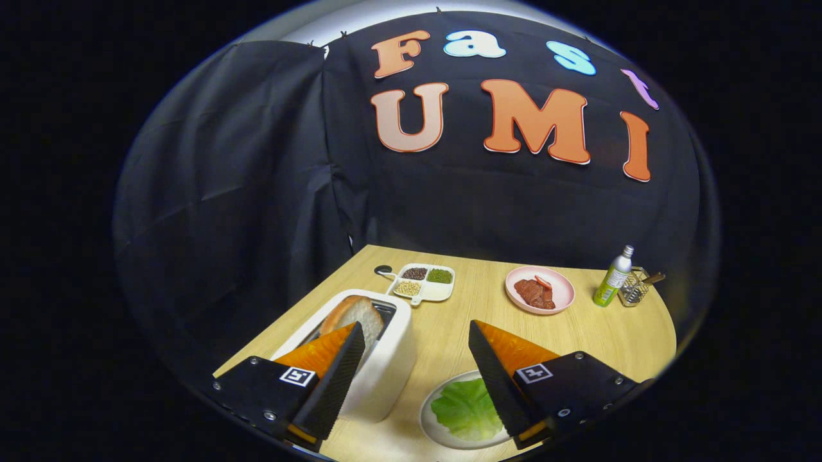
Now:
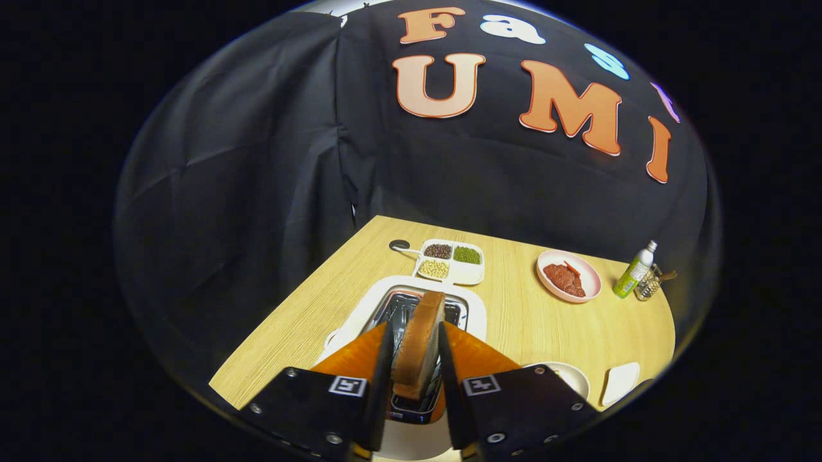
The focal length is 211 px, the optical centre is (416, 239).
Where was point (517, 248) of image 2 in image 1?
[491, 267]
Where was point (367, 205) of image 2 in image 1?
[363, 236]
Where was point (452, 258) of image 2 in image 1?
[425, 279]
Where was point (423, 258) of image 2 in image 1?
[400, 280]
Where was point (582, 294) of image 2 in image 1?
[551, 306]
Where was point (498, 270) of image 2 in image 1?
[467, 288]
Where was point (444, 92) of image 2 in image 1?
[416, 125]
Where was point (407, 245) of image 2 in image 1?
[390, 269]
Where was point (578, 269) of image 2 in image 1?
[550, 282]
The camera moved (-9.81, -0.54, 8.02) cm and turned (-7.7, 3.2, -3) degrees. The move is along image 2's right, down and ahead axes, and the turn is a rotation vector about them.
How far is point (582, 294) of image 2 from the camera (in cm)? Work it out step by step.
Match in image 1: (551, 306)
Lens distortion: too large to triangulate
Estimated depth ≈ 37.0 cm
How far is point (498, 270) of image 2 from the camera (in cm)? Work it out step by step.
Match in image 1: (467, 288)
Lens distortion: too large to triangulate
Estimated depth ≈ 48.6 cm
